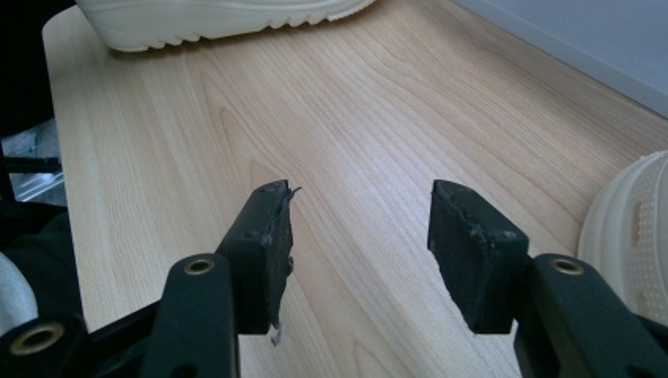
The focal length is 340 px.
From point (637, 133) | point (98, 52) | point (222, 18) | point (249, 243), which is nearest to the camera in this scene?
point (249, 243)

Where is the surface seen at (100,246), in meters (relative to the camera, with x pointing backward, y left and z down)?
(-0.216, 0.148, 0.037)

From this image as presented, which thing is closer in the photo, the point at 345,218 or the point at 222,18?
the point at 345,218

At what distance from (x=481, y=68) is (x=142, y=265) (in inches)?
9.87

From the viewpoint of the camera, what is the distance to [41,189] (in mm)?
1126

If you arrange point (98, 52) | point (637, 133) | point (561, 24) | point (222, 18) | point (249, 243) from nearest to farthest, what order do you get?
point (249, 243) → point (637, 133) → point (561, 24) → point (222, 18) → point (98, 52)

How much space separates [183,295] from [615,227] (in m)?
0.17

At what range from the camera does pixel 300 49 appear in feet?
0.89

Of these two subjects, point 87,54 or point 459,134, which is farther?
point 87,54

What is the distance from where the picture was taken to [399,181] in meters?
0.20

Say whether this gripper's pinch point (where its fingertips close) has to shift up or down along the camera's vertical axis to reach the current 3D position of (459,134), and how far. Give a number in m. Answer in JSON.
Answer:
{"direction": "up", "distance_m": 0.040}

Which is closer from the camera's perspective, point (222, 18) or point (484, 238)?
point (484, 238)

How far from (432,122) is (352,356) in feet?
0.47

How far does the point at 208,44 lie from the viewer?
0.30 meters

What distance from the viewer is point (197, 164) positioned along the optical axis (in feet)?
0.77

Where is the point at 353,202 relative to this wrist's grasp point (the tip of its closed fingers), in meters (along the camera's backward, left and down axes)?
(-0.087, -0.003, 0.001)

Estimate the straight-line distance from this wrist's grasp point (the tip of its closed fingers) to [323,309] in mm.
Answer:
83

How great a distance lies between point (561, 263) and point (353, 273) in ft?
0.39

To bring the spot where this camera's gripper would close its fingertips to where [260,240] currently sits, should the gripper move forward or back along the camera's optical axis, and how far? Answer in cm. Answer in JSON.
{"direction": "back", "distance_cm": 4.1}

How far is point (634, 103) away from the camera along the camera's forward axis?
0.651ft

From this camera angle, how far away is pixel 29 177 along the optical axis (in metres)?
1.16

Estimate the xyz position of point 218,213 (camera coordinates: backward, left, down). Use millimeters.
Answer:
(-212, 71, 15)

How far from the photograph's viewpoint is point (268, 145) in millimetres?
231

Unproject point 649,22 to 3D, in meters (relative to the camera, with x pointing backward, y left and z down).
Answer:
(-0.215, -0.199, -0.104)

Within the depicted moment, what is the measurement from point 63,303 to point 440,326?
0.725 ft

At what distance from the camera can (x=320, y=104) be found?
9.45 inches

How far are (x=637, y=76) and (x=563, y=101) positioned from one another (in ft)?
0.13
